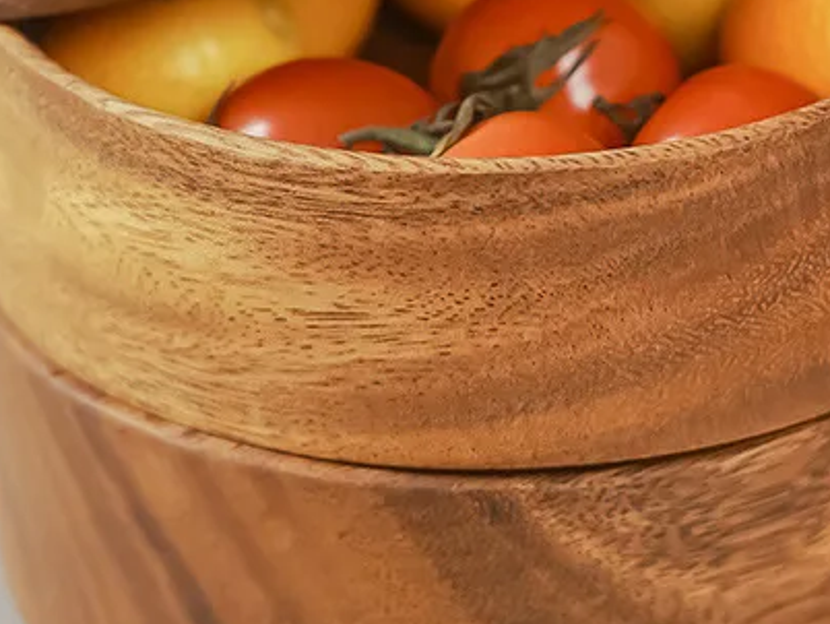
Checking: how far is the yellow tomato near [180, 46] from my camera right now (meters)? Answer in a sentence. The camera is separated from the yellow tomato near [180, 46] by 0.370m.
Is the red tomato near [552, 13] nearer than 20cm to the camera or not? No
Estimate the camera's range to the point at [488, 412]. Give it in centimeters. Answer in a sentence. From where the picture was taken, the point at [488, 412] is about 32.8cm away.
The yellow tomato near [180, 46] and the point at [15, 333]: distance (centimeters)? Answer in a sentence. Measured point to point, the yellow tomato near [180, 46] and the point at [15, 333] are 4.1cm apart.
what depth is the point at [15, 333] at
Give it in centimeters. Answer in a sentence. Relative to the camera, the point at [15, 333] sits at a depth of 36.4cm.
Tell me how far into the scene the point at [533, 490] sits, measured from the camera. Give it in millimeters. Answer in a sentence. The point at [533, 490] appears at a camera distance of 332mm.
